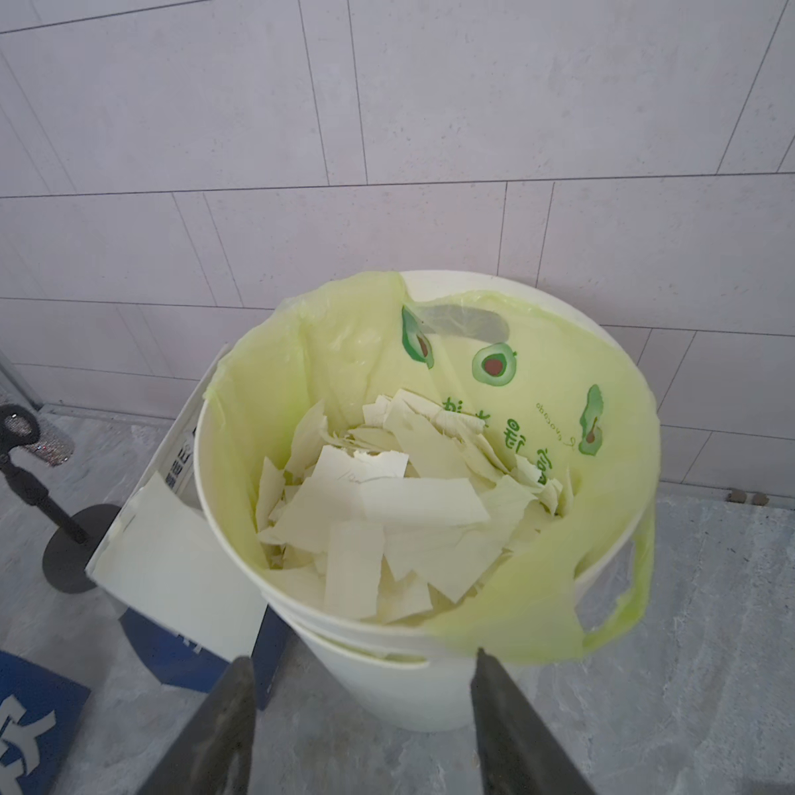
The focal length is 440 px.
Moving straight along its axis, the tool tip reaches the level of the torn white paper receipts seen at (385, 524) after 189 mm.
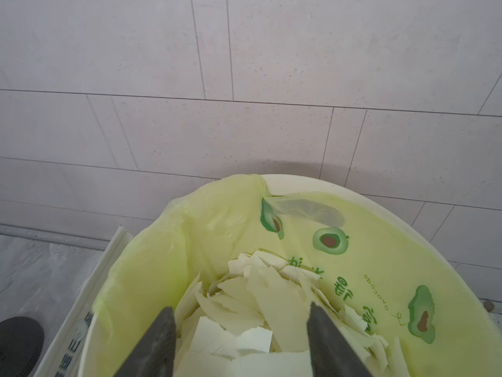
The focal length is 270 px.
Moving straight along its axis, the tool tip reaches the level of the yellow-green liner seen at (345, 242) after 154 mm.
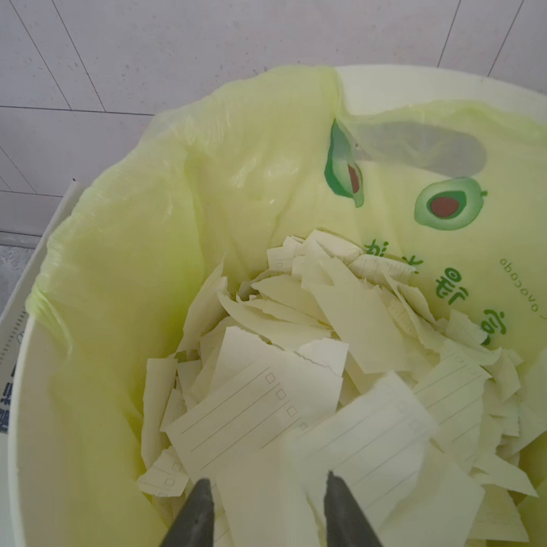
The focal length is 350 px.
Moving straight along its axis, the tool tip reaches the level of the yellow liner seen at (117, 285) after 83 mm.
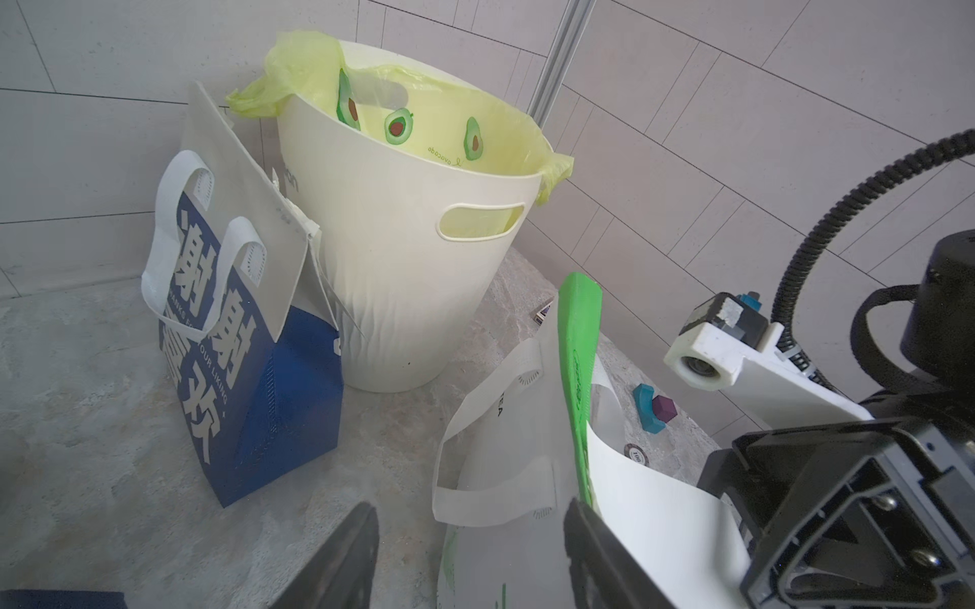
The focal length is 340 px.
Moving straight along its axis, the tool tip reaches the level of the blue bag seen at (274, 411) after 147 mm.
